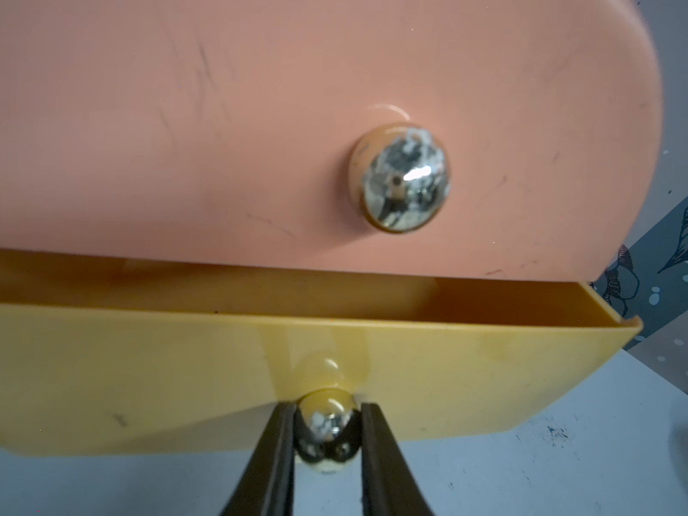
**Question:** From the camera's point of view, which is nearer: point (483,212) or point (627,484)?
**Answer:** point (483,212)

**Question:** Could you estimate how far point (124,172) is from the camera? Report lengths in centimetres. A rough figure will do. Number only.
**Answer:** 6

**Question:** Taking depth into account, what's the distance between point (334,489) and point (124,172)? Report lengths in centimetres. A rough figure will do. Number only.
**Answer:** 22

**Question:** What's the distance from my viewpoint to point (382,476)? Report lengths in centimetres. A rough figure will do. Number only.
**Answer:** 7

